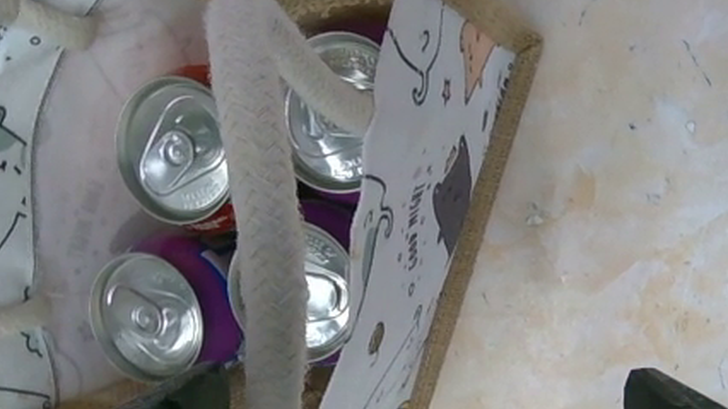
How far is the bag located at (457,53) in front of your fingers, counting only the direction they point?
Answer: Something like 0.130 metres.
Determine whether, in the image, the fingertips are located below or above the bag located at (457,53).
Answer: The fingertips appear below the bag located at (457,53) in the image.
